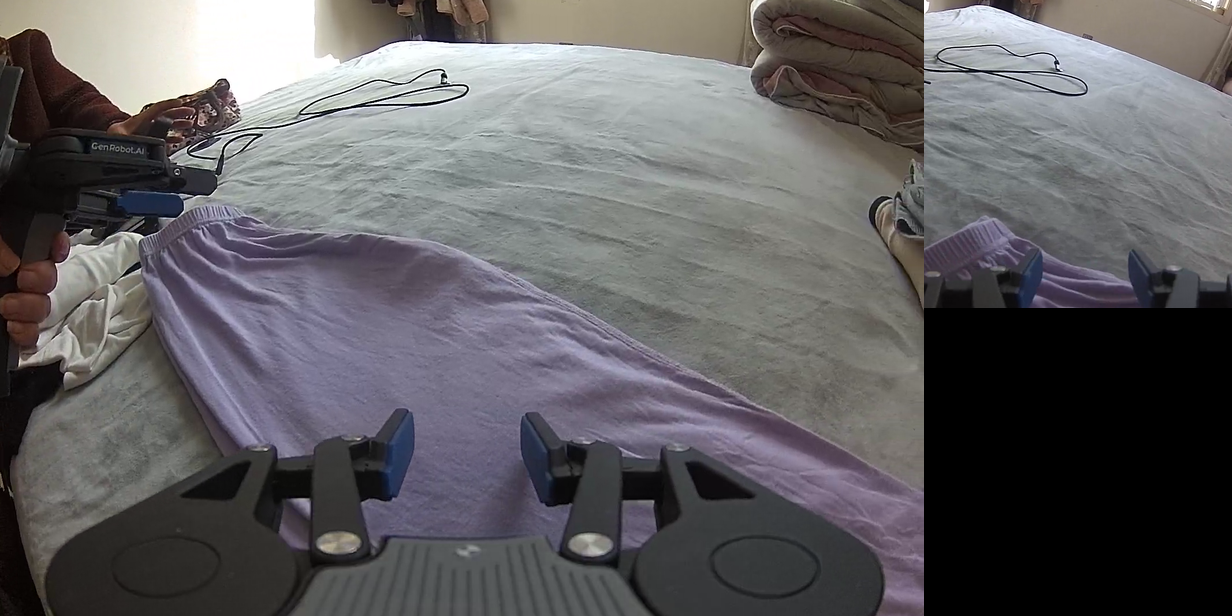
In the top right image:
- What's the distance to the spot at pixel column 1182, row 133 from the camera position?
- roughly 65 cm
- How far from the camera would you say the spot at pixel column 1196, row 82 is?
- roughly 135 cm
- Estimate, in the real 3D scene, the distance from the spot at pixel column 1228, row 260 to the spot at pixel column 984, row 194.
- roughly 29 cm
- The spot at pixel column 1228, row 260 — depth?
- roughly 32 cm
- depth from camera for the spot at pixel column 984, row 194
- roughly 30 cm
- How much distance lies between the spot at pixel column 1076, row 203 and the spot at pixel column 987, row 22, point to point?
- roughly 113 cm
